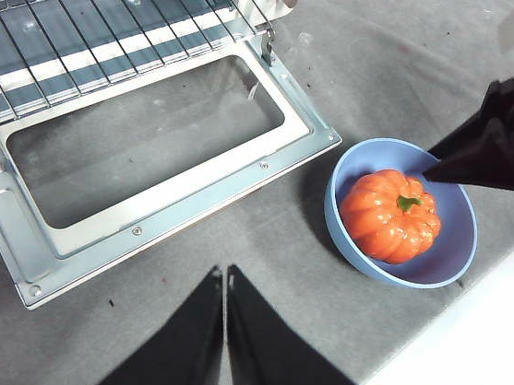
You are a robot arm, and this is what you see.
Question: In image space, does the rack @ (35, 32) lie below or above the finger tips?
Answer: above

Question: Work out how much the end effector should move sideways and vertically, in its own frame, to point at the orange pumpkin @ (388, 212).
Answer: 133 mm right, then 77 mm down

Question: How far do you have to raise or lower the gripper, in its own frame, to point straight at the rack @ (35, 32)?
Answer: 62 mm up

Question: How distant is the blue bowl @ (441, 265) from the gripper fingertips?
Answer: 303 mm

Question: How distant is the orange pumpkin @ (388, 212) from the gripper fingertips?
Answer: 262 mm

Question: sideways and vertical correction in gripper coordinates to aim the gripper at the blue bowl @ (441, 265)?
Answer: 183 mm right, then 125 mm down

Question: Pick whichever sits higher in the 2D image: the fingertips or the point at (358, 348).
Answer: the fingertips

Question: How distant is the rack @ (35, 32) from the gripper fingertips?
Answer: 344 mm

